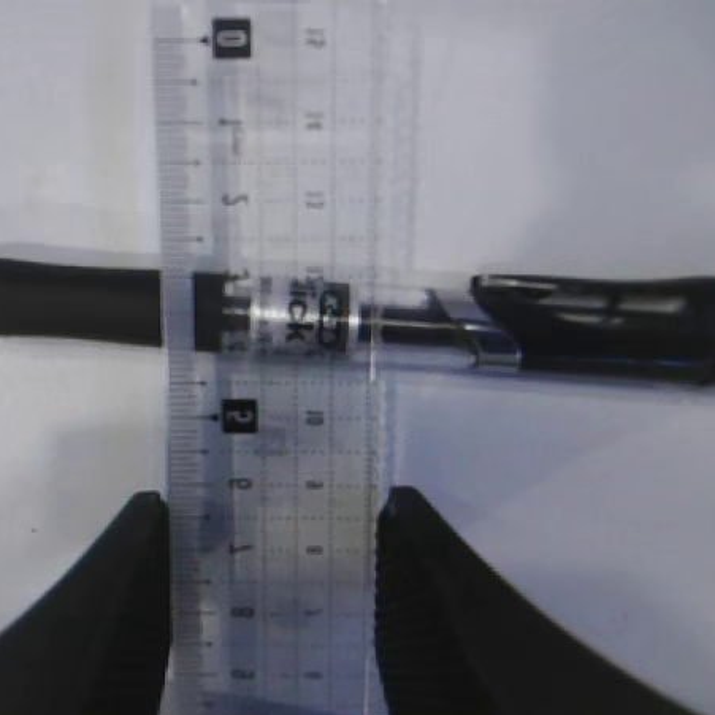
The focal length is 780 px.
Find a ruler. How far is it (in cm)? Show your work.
Pixel: (284, 118)
Opposite edges: (170, 380), (379, 380)
Apparent size = 379 − 170 = 209 px
Physical size ≈ 3.0 cm
Distance = focal length × physical size / apparent size = 780 × 3.0 / 209 = 11.2 cm
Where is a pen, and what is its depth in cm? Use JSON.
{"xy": [687, 328], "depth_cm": 10.9}
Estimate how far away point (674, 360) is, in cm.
11.0
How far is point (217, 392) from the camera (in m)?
0.109
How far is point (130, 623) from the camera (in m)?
0.091
